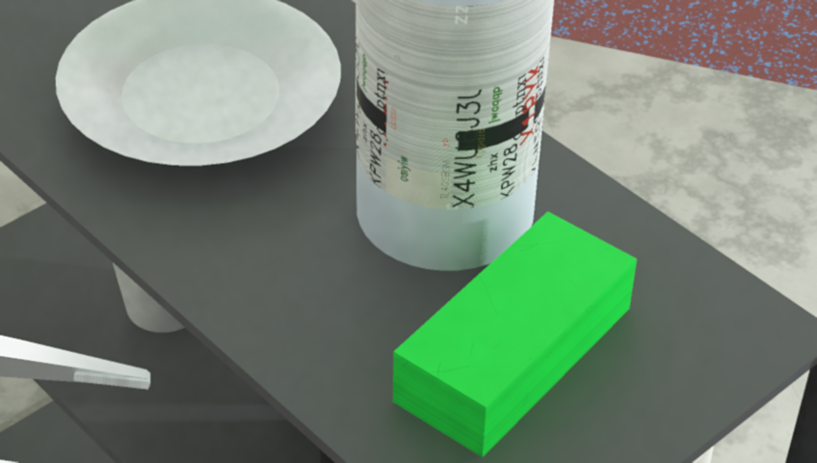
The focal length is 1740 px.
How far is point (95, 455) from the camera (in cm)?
119.9
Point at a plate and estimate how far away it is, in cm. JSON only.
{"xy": [197, 79], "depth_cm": 92.8}
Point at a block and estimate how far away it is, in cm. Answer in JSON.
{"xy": [513, 333], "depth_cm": 75.8}
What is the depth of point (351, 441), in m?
0.755
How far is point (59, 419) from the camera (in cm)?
122.2
